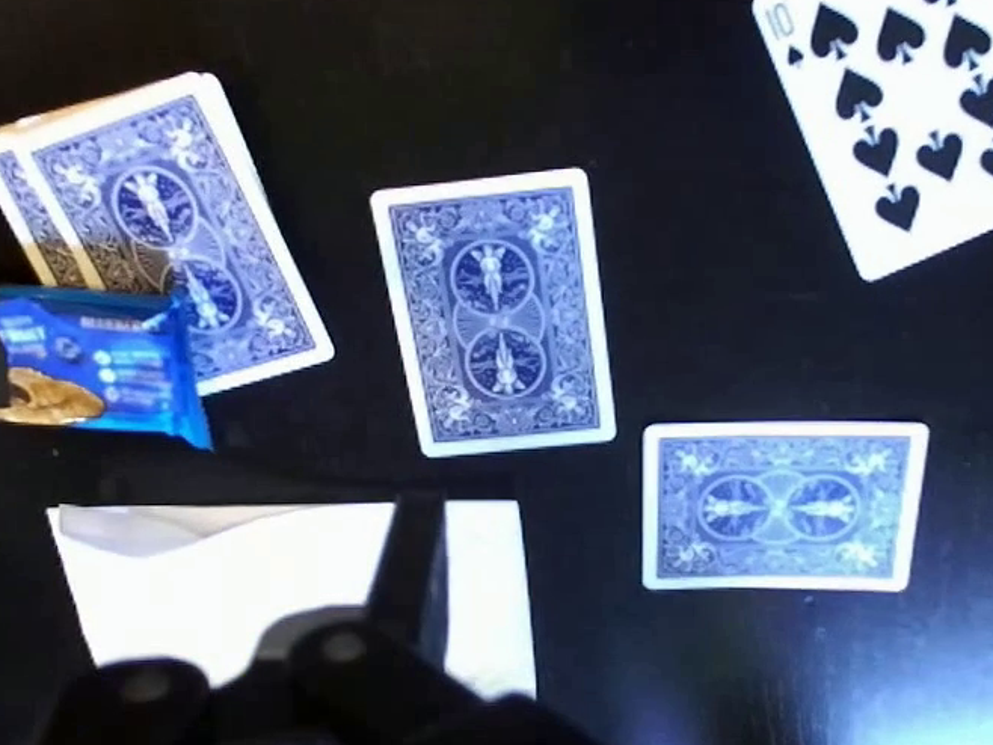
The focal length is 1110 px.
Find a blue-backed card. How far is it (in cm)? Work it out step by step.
Location: (780, 499)
Opposite edges: (645, 506), (918, 506)
Size in the image = 918 − 645 = 273 px
Physical size ≈ 9.0 cm
Distance from the camera = focal length × physical size / size in the image = 1110 × 9.0 / 273 = 36.6 cm
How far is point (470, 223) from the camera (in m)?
0.333
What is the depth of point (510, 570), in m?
0.387
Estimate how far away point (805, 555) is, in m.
0.378
